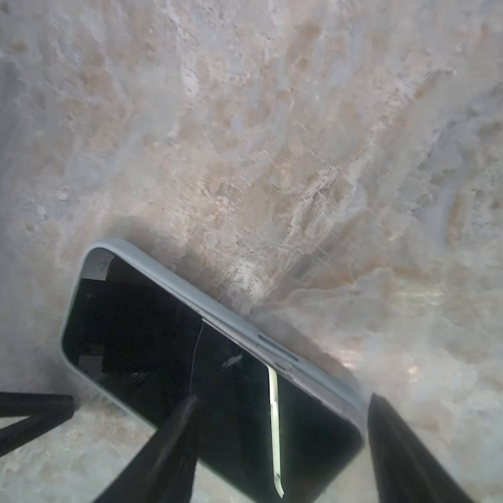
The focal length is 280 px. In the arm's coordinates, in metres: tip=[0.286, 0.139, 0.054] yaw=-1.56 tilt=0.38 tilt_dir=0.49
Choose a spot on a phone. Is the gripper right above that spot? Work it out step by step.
Phone: at (152, 341)
Spot straight below the gripper: (294, 362)
Offset right in the picture ≈ -0.068 m
Offset up in the picture ≈ 0.005 m
Picture right, in the arm's axes = (cos(yaw), sin(yaw)) = (cos(-1.56), sin(-1.56)) = (0.011, -1.000)
Picture up, in the arm's axes = (-sin(yaw), cos(yaw)) = (1.000, 0.011)
Move = offset right · picture right + offset up · picture up = -0.068 · (0.011, -1.000) + 0.005 · (1.000, 0.011) = (0.004, 0.068) m
Target = tip + move = (0.286, 0.139) + (0.004, 0.068) = (0.290, 0.207) m
Length of the move = √(0.004² + 0.068²) = 0.068 m
Lined up (within 0.02 m)? 0.068 ≥ 0.02, so no
